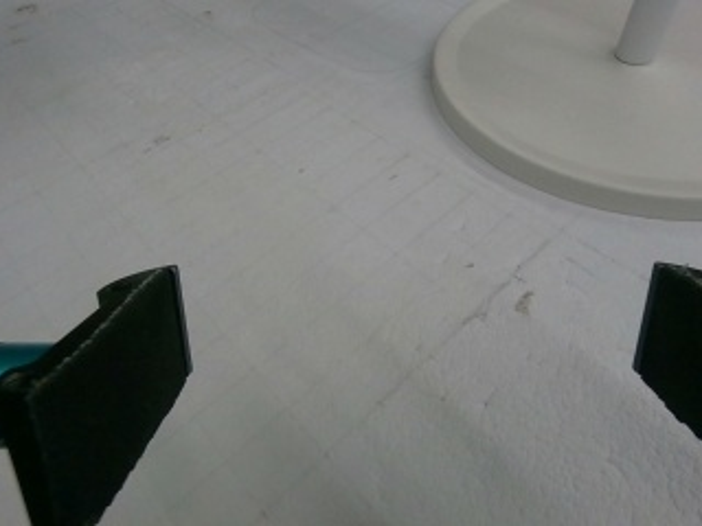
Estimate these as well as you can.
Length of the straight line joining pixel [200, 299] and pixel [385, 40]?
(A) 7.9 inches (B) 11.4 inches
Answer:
(A)
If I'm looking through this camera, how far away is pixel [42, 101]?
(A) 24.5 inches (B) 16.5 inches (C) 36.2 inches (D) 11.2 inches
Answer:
(D)
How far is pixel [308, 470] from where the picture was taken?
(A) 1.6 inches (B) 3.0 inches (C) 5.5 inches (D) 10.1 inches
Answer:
(C)
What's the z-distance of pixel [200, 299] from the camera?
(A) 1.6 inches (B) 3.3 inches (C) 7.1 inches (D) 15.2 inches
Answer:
(C)
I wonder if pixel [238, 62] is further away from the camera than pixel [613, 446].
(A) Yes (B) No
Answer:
(A)
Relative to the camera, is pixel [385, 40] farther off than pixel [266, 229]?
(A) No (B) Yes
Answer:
(B)
